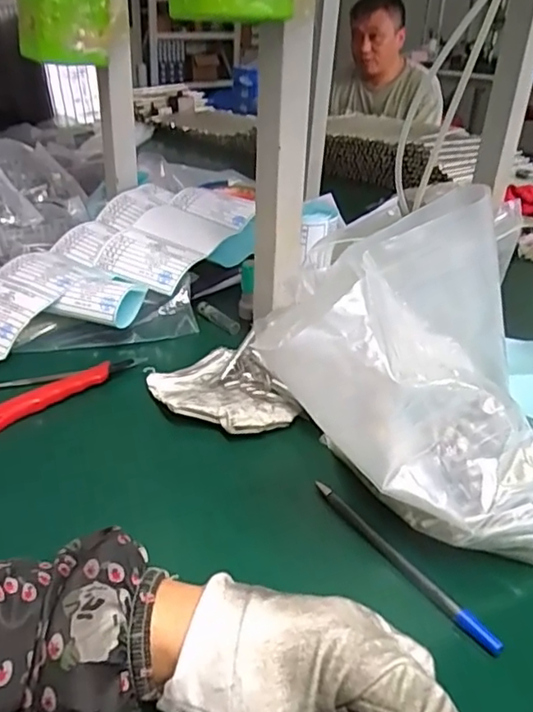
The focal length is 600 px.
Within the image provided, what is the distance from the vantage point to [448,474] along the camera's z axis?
341 mm

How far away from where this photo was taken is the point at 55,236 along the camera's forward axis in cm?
67.5

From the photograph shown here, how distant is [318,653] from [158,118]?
1781 millimetres

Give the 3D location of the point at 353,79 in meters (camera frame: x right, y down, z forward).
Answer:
(0.361, -1.152, 2.446)

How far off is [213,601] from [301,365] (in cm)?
11.3

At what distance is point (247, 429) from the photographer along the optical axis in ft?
1.488

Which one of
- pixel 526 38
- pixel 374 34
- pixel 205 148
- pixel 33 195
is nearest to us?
pixel 526 38

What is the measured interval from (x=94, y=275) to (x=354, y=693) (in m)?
0.463

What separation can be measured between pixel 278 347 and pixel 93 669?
158 mm

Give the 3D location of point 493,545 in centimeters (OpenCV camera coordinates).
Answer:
(12.9, 10.8, 35.4)

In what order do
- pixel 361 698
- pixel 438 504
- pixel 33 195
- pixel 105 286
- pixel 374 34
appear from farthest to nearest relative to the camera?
1. pixel 374 34
2. pixel 33 195
3. pixel 105 286
4. pixel 438 504
5. pixel 361 698

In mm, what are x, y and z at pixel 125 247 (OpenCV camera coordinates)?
(-150, -115, 623)

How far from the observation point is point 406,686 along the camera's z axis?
0.236 meters

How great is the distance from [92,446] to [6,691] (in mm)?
280

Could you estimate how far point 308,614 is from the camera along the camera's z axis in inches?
10.07

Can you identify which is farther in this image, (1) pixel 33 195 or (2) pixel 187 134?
(2) pixel 187 134

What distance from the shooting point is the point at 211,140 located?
4.937 feet

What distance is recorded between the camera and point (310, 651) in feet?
0.797

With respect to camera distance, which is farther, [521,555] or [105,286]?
[105,286]

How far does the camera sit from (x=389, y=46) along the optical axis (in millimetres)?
2337

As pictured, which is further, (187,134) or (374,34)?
(374,34)

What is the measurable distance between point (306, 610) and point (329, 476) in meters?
0.187

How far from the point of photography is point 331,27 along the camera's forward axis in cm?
88.0
